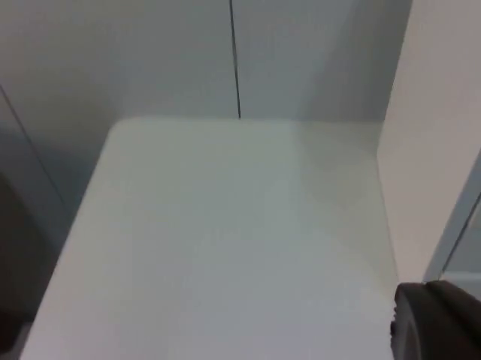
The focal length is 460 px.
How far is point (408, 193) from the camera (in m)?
0.53
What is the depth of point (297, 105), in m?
0.74
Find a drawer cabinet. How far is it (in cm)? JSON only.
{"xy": [432, 135], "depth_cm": 44.7}
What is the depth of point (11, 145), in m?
0.83
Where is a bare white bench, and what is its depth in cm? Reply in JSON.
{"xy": [226, 248], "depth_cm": 60.4}
